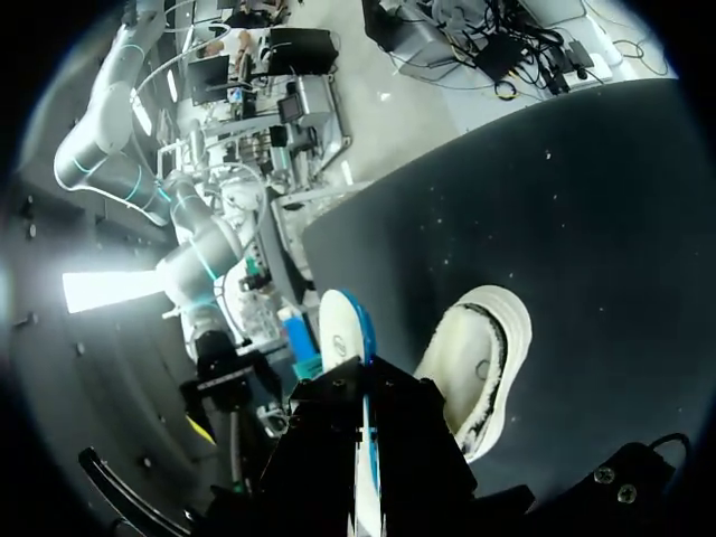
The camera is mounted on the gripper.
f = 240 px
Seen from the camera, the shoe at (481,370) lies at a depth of 21 cm.
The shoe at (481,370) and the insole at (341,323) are 17 cm apart.
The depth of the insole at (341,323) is 13 cm.
